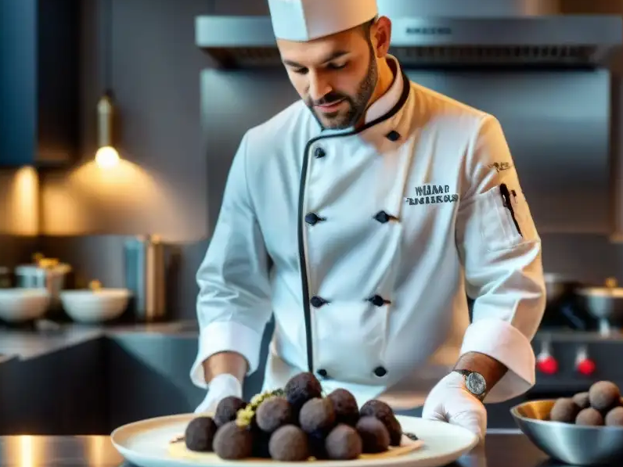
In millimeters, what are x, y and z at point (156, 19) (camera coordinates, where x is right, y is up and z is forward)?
(-638, 886, 4468)

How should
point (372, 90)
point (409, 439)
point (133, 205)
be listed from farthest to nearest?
point (133, 205) → point (372, 90) → point (409, 439)

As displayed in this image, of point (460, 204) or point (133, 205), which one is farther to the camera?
point (133, 205)

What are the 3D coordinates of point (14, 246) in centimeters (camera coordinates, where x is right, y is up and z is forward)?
(-119, -5, 433)

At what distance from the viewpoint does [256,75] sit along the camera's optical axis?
4350mm

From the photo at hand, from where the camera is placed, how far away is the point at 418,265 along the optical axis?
2153 mm

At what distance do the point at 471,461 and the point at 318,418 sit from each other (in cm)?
28

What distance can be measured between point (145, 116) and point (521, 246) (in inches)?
107

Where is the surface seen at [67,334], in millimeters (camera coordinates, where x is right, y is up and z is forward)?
(-858, -356, 3811)

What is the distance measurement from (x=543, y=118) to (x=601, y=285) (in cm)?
71

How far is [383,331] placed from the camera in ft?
7.03

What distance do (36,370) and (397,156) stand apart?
161 centimetres

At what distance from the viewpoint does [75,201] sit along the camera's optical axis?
454 centimetres

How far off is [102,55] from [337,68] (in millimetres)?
2788

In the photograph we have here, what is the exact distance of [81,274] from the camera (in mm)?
4513

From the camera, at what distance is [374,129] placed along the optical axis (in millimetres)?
2151

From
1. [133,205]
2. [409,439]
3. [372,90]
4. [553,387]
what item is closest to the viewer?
[409,439]

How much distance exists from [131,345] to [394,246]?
1953 mm

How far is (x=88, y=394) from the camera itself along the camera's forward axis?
3.72 m

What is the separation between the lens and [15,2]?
4.09 metres

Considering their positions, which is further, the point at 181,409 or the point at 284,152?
the point at 181,409

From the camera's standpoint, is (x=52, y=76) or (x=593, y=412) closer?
(x=593, y=412)

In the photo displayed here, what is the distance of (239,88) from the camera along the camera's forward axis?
4.35 m
